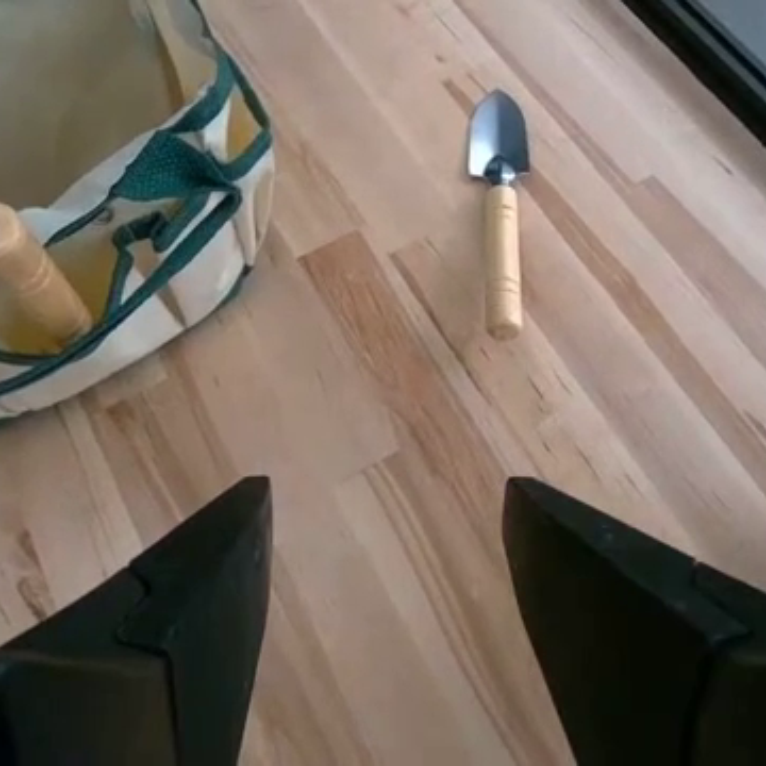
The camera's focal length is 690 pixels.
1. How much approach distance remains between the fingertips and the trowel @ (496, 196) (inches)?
11.2
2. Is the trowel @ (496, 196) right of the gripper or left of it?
right
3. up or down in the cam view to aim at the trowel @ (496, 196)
up
